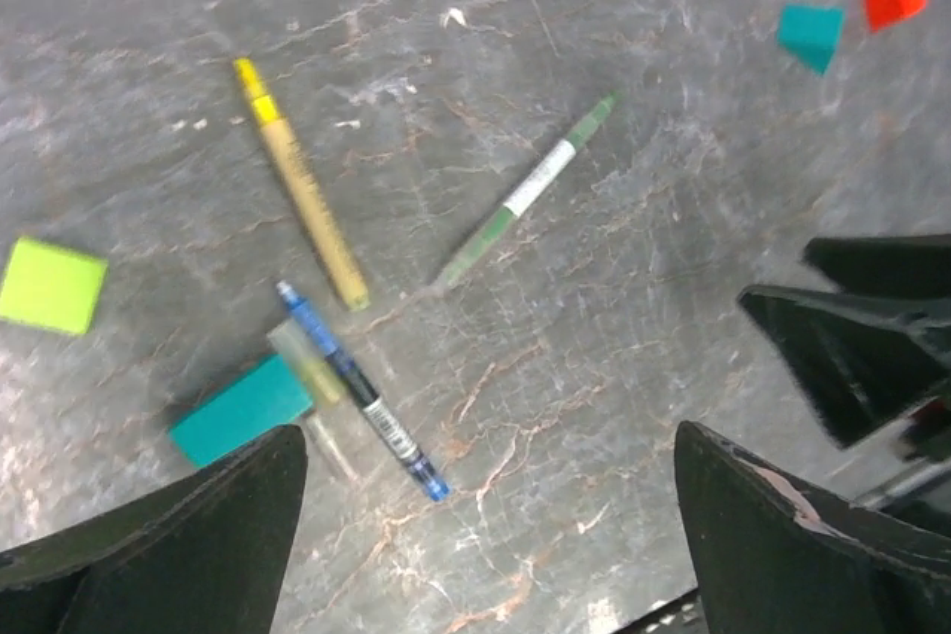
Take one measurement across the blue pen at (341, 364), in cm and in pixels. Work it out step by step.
True span ≈ 12.1 cm
Edge pixels: (279, 281), (442, 499)
Span in pixels = √((442 - 279)² + (499 - 281)²) = 272 px
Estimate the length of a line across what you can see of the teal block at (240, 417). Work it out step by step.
True span ≈ 4.9 cm
Edge pixels: (186, 456), (296, 378)
Span in pixels = √((296 - 186)² + (456 - 378)²) = 135 px
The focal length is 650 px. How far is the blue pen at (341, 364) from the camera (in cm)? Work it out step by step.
Distance = focal length × true span / span in pixels = 650 × 12.1 / 272 = 28.9 cm
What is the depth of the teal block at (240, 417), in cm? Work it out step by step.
Distance = focal length × true span / span in pixels = 650 × 4.9 / 135 = 23.6 cm
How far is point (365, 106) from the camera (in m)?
0.272
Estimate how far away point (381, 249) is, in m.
0.281
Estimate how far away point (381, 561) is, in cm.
29.3
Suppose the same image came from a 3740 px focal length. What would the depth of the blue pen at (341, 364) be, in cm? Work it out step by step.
Distance = focal length × true span / span in pixels = 3740 × 12.1 / 272 = 166.4 cm
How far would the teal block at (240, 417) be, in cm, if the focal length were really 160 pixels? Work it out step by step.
Distance = focal length × true span / span in pixels = 160 × 4.9 / 135 = 5.8 cm
